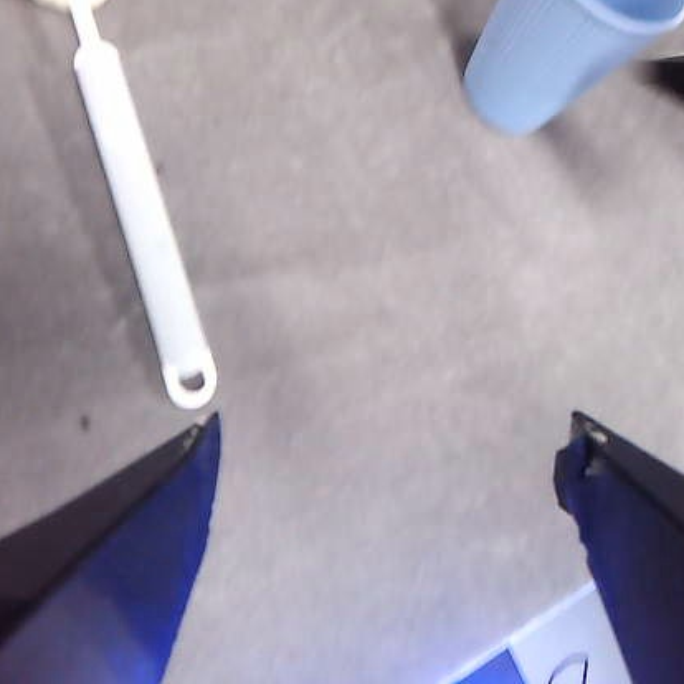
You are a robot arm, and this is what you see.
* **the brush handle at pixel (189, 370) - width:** 2 centimetres
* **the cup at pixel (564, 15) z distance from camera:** 33 centimetres
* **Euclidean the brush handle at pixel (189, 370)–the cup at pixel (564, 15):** 22 centimetres
